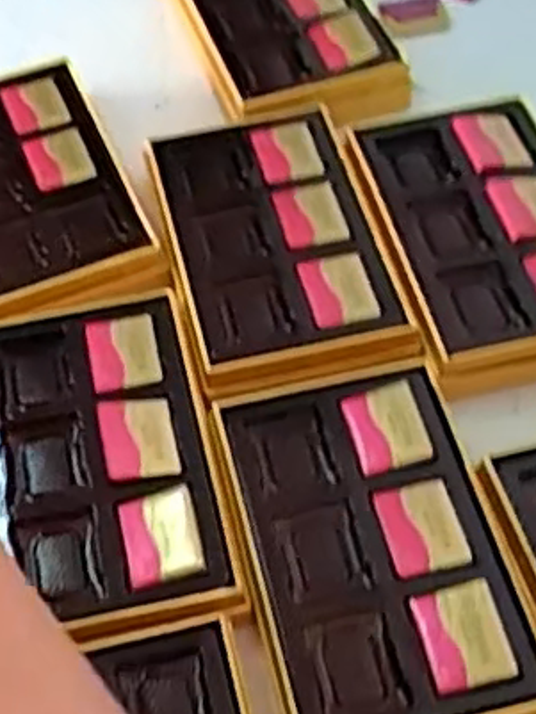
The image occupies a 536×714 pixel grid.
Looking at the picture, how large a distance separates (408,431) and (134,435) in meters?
0.12

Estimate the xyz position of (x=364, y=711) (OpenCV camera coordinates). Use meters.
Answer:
(0.036, 0.134, 0.373)

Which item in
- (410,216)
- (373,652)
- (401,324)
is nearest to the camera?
(373,652)

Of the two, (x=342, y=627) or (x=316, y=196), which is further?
(x=316, y=196)

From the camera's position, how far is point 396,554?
40.5 cm

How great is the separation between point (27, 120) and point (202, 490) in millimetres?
269

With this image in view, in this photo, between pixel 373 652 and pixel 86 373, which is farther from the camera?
pixel 86 373

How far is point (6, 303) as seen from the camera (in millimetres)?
494

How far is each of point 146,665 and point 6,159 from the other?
302 mm

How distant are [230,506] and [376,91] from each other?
0.934 ft

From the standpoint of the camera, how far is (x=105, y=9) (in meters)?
0.68

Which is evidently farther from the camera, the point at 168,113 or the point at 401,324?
the point at 168,113

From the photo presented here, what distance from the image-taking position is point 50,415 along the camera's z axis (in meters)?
0.46

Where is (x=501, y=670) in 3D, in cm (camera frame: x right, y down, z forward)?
(8.8, 11.9, 37.7)

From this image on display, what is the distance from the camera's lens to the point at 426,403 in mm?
455

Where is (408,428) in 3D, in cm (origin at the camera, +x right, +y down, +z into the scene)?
(6.2, 3.2, 44.3)

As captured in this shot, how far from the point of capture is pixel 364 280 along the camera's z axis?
49.4cm

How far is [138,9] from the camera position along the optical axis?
0.67 metres

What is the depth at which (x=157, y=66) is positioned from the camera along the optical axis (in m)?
0.63

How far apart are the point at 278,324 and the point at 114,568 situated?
0.14 m

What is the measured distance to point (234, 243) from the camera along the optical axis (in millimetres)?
520

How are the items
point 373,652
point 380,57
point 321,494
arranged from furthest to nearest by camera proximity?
point 380,57
point 321,494
point 373,652

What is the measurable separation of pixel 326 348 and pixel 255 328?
0.04 meters
